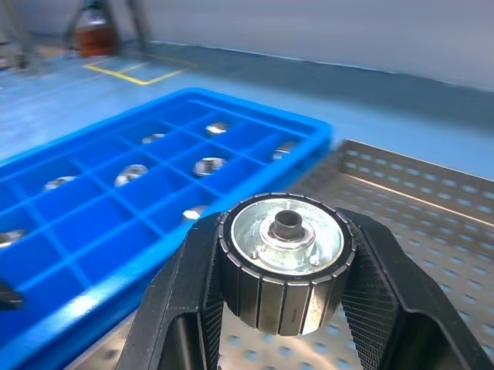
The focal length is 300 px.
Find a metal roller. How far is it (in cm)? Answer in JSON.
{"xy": [287, 247], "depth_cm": 7.2}
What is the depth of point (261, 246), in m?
0.074
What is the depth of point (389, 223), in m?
0.272
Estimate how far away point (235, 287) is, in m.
0.073
